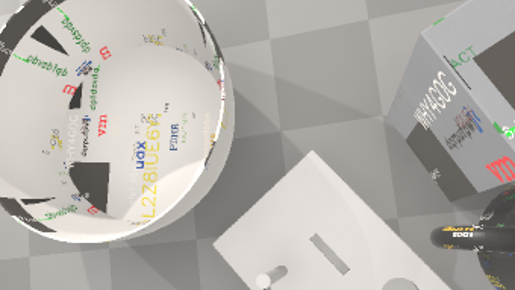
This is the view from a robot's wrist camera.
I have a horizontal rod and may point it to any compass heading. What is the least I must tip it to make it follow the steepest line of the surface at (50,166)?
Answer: 71 degrees.
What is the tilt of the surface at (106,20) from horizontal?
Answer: 77 degrees.
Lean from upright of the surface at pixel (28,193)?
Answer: 7 degrees.
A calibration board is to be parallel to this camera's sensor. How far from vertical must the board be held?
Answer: 75 degrees.
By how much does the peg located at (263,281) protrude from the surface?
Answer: 7 centimeters.
